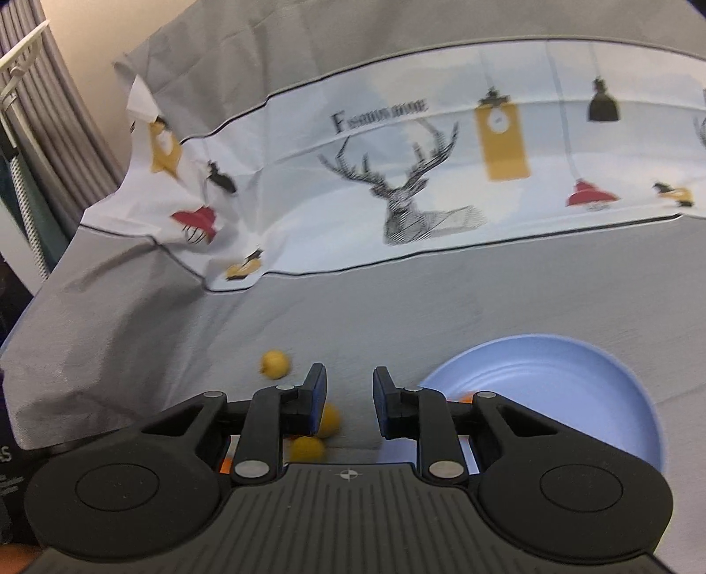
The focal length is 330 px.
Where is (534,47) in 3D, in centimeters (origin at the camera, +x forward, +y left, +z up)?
(28.7, -23.9, 32.3)

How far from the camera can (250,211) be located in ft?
1.630

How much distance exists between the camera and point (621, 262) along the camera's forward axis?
251 millimetres

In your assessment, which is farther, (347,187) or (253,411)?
(347,187)

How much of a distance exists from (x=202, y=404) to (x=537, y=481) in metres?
0.086

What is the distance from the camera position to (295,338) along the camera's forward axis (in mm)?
328

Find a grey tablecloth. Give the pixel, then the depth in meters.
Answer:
(441, 300), 0.304 meters

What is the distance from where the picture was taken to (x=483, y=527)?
41mm

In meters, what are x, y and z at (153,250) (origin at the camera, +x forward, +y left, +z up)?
(0.338, 0.232, 0.054)

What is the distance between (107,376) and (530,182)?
541 mm

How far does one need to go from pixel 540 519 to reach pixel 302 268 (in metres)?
0.376

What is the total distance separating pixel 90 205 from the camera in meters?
0.630

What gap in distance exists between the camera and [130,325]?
0.951 feet

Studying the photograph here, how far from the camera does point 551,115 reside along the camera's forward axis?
0.335 metres

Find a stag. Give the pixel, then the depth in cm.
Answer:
(402, 194), 43.5 cm

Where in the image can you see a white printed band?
[441, 186]

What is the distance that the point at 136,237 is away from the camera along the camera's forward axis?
1.059 feet

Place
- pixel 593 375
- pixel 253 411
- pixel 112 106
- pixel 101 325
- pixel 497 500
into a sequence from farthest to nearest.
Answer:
1. pixel 112 106
2. pixel 101 325
3. pixel 593 375
4. pixel 253 411
5. pixel 497 500

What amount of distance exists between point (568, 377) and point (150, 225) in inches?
17.70

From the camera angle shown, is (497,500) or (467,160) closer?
(497,500)
